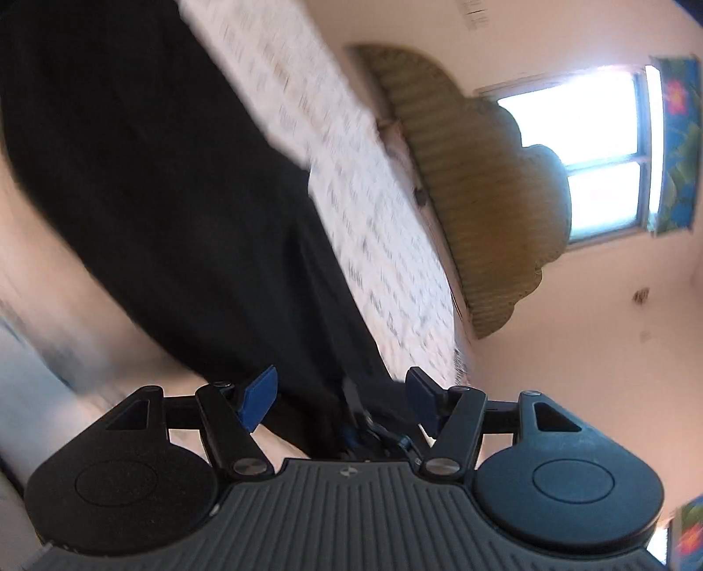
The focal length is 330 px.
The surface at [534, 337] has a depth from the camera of 2.2 metres.
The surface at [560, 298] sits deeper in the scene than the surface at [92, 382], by 1.9 metres.
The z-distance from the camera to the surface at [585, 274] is 1.8 metres.
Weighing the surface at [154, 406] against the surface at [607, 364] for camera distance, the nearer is the surface at [154, 406].
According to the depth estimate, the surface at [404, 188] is 1.1 metres from the camera.
